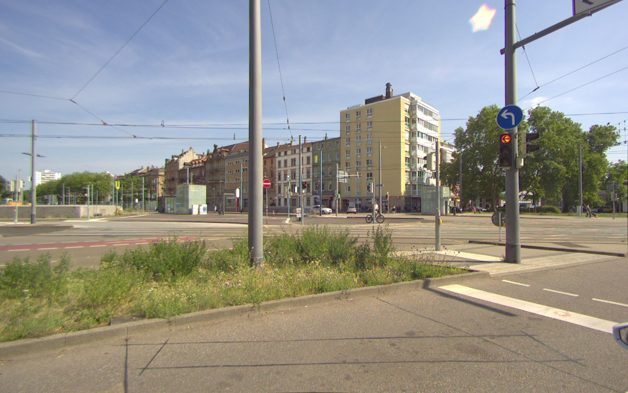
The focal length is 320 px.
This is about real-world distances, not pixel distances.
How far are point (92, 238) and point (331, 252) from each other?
35.2 feet

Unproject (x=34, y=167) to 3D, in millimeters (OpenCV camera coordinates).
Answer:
(-20225, -2129, 23078)

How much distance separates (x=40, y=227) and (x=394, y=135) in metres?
58.7

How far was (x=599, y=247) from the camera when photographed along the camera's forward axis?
9.81m

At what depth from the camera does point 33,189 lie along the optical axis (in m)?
23.0

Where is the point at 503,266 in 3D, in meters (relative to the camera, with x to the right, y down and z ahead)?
(4.15, 1.44, 7.16)

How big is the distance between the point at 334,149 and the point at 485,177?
1286 inches

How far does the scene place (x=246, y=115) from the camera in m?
6.24

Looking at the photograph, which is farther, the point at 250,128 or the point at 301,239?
the point at 301,239

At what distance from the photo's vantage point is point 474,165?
208 ft

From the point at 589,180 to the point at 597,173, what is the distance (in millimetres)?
3875

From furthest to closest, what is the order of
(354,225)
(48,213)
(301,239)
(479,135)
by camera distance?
(479,135) > (48,213) > (354,225) > (301,239)

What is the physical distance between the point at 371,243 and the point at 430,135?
72616 mm

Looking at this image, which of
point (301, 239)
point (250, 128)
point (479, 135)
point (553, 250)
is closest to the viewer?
point (250, 128)

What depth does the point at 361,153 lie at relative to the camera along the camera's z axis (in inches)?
2818

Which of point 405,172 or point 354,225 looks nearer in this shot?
point 354,225

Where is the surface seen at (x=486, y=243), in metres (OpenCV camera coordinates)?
(6.21, 1.56, 11.73)

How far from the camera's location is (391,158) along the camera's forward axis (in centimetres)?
6652

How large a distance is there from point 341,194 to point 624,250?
65988mm

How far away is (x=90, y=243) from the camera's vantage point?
37.3 feet

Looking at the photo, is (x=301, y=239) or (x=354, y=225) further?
(x=354, y=225)

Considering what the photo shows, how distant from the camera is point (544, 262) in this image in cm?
780

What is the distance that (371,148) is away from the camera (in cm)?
6978
